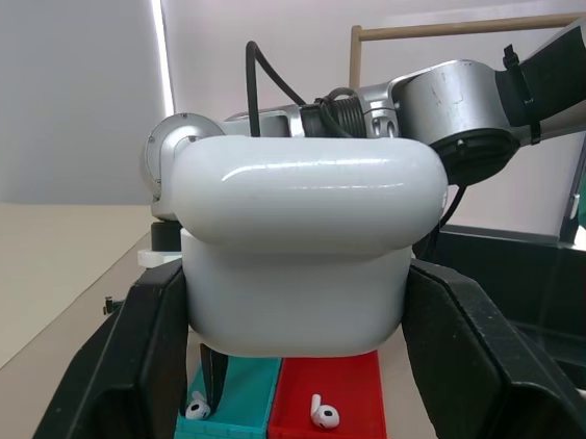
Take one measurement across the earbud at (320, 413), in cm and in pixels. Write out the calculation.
True size ≈ 2.0 cm
Edge pixels: (311, 405), (336, 426)
Size in pixels = sqrt((336 - 311)^2 + (426 - 405)^2) = 33 px
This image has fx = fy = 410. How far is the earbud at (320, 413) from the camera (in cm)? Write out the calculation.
Depth = focal length * true size / size in pixels = 410 * 2.0 / 33 = 24.8 cm
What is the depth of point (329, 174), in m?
0.073
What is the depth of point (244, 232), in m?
0.075
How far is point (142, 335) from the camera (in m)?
0.068
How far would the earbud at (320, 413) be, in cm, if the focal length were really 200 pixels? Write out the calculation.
Depth = focal length * true size / size in pixels = 200 * 2.0 / 33 = 12.1 cm
